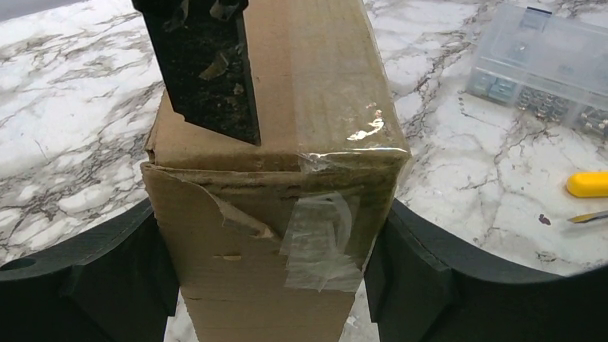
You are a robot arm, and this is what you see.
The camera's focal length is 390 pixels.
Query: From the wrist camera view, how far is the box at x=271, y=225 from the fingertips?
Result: About 5.2cm.
